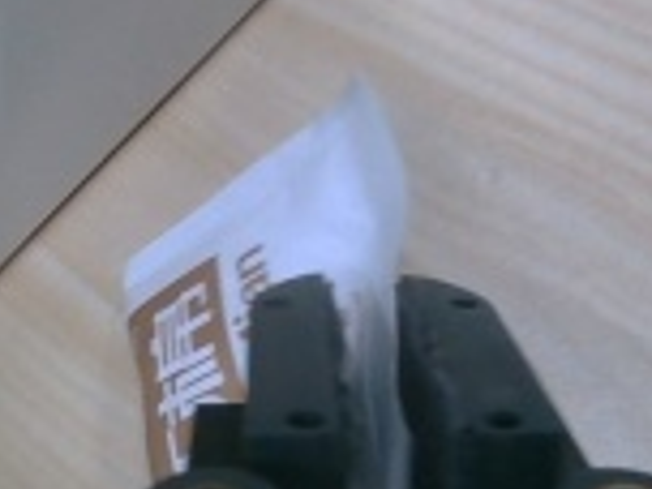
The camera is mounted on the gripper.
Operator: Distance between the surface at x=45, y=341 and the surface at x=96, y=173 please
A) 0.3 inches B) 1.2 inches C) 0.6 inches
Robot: B)
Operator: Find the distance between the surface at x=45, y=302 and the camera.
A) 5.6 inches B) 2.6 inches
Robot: A)
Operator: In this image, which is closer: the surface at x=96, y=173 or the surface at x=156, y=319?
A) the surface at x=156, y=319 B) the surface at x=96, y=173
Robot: A)
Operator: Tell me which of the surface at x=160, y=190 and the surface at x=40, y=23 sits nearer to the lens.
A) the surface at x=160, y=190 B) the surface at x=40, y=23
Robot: B)
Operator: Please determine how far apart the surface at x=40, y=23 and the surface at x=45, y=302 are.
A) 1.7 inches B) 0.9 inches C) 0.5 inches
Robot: A)
